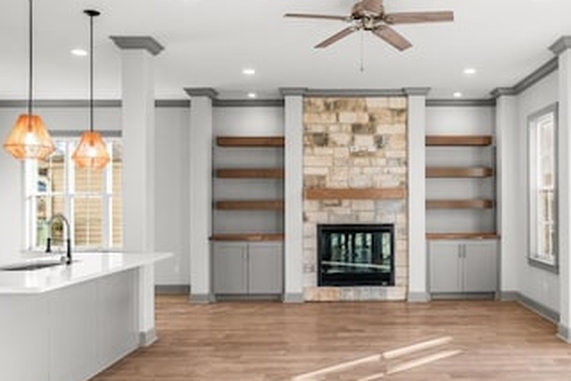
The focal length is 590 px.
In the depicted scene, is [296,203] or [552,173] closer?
[552,173]

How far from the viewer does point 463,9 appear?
15.0ft

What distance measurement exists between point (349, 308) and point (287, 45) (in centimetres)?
335

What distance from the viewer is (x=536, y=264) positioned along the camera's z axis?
675cm

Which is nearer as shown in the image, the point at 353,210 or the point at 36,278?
the point at 36,278

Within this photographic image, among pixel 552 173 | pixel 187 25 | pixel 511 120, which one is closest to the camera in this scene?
pixel 187 25

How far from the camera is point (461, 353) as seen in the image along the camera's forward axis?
16.1ft

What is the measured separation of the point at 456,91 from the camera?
7683mm

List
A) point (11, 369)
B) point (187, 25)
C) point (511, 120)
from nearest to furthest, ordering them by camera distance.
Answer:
point (11, 369)
point (187, 25)
point (511, 120)

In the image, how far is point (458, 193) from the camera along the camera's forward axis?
8.06 m

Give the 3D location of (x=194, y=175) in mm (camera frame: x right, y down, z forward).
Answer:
(-1191, -196, 8119)

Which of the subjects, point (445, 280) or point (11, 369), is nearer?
point (11, 369)

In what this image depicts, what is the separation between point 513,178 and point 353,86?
8.11 ft

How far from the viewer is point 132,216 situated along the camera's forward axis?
18.1ft

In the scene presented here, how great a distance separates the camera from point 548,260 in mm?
6472

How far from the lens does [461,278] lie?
766 cm

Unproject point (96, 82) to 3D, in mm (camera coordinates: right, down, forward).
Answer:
(-2285, -1318, 7601)

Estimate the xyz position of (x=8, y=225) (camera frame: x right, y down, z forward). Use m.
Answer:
(-3.96, 0.52, 9.00)

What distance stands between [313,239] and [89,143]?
3.63 m

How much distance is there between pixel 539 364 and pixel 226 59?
4.27 m

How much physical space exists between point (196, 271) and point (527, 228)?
173 inches

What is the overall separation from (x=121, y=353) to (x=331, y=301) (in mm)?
3337

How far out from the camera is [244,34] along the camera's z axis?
5.42m
